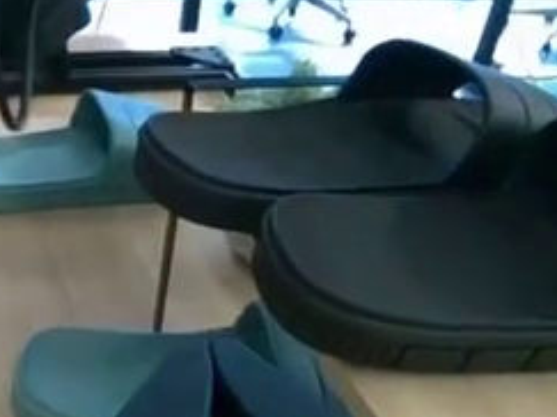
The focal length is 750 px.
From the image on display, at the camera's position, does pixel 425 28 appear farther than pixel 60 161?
Yes

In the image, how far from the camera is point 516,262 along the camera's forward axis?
305mm

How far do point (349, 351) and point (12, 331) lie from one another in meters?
0.28

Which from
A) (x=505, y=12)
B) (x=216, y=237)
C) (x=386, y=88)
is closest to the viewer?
(x=386, y=88)

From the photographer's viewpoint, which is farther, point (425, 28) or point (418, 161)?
point (425, 28)

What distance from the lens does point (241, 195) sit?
0.31 meters

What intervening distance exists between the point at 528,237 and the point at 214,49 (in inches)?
26.57

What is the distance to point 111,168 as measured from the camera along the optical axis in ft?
1.97

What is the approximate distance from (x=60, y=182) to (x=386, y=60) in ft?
0.93

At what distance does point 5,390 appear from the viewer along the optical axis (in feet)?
1.35

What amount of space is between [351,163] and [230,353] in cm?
26.3

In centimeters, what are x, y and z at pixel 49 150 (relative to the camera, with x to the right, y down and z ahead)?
(-19.7, -5.0, 61.7)

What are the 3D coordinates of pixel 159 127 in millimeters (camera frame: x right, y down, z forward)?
(-56, -37, 342)

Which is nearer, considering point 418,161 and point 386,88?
point 418,161

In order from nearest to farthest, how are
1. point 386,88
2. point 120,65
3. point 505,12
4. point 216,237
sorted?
point 386,88 < point 216,237 < point 120,65 < point 505,12

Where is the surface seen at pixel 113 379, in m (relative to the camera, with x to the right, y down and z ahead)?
(-0.095, 0.098, 0.413)

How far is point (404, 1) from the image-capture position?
13.504ft

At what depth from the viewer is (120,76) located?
82.2 centimetres

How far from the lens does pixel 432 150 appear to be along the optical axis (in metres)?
0.39

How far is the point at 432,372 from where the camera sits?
27.0 cm

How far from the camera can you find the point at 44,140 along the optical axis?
0.63 metres

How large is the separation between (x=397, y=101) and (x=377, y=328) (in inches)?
8.11

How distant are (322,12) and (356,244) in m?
3.77
